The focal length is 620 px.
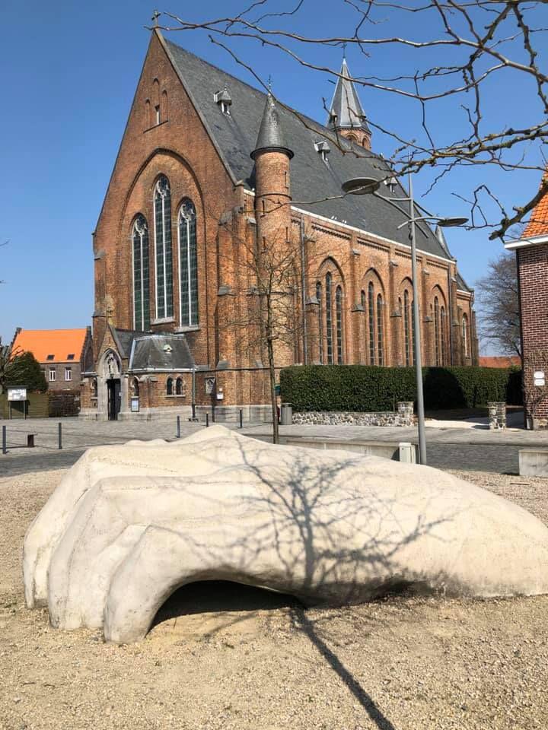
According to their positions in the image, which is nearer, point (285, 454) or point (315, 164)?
point (285, 454)

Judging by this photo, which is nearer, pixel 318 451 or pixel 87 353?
pixel 318 451

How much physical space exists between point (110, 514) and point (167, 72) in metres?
35.3

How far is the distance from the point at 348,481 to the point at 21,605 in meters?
2.90

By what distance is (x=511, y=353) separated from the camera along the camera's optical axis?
56219 mm

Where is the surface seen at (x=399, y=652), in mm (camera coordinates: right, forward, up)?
(806, 3973, -1850)

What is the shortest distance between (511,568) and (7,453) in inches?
630

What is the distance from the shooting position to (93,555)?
14.4 feet

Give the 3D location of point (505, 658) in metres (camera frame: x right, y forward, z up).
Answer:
(1.45, 3.87, -1.85)

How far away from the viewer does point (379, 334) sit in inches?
1625

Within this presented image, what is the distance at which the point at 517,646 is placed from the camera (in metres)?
4.05

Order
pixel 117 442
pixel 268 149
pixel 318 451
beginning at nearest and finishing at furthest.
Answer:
pixel 318 451 → pixel 117 442 → pixel 268 149

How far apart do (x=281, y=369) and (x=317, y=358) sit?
511 cm

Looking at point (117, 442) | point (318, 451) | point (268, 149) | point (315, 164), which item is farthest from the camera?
point (315, 164)

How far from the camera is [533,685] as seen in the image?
139 inches

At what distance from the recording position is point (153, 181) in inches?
1435

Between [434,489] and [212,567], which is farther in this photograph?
[434,489]

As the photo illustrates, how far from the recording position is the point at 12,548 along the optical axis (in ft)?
22.9

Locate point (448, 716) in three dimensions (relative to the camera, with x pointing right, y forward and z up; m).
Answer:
(0.90, 3.17, -1.81)

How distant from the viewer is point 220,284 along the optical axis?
31.5 m

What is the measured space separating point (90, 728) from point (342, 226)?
35983 millimetres

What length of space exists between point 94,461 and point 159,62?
34.9m

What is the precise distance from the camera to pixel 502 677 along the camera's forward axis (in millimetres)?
3611
